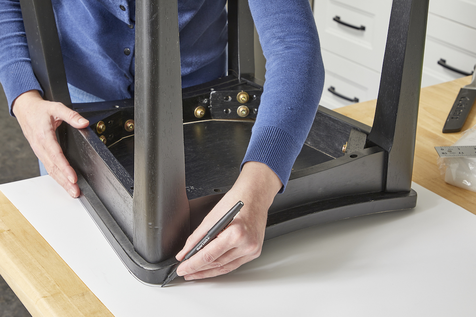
the black marker at pixel (208, 237) major axis length (meters)	0.14
the black marker at pixel (208, 237) width, estimated (meters)	0.01
the black marker at pixel (208, 237) vs the black drawer pull handle at pixel (453, 68) closest	black marker
